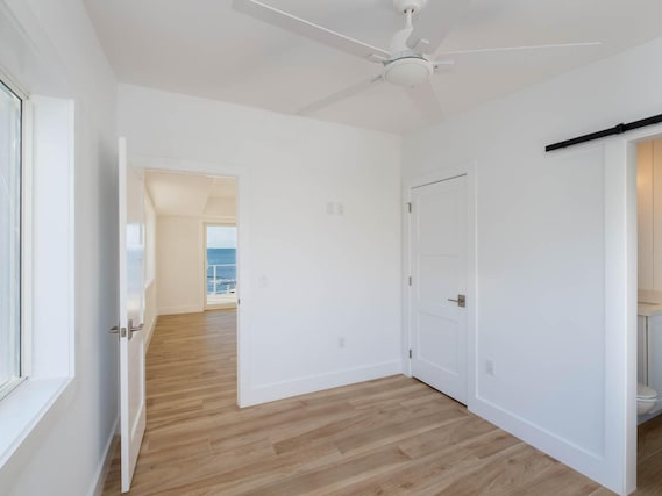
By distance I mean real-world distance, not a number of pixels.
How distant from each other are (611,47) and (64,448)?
3481 millimetres

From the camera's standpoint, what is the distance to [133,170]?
2225mm

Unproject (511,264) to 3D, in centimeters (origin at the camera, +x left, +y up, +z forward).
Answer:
(-141, -13, 251)

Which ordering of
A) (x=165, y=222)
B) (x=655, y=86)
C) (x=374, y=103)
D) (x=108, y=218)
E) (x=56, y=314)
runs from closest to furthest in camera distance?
(x=56, y=314) < (x=655, y=86) < (x=108, y=218) < (x=374, y=103) < (x=165, y=222)

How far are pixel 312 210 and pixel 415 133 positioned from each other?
1.40 m

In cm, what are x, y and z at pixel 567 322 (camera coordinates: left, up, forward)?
(-159, -50, 216)

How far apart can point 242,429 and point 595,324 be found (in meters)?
2.59

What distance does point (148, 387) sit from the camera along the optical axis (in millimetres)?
3333

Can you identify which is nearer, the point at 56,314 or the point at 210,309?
the point at 56,314

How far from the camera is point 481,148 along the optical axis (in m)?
2.74

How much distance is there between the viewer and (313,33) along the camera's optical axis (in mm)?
1274

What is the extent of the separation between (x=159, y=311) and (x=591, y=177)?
25.1 feet

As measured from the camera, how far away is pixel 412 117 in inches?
122

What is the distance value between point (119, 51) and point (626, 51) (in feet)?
10.2

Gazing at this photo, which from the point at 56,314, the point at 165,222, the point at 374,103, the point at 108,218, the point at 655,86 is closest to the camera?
the point at 56,314

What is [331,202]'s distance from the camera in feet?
10.9

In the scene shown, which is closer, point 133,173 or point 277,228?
point 133,173

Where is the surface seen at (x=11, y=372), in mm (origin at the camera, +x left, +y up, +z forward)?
(1289, -501, 1339)

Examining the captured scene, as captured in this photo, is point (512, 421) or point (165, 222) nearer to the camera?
point (512, 421)

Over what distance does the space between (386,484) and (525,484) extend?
83 centimetres

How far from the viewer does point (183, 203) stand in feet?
21.4

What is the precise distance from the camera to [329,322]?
3.31m

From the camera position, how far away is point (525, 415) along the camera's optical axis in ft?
7.87
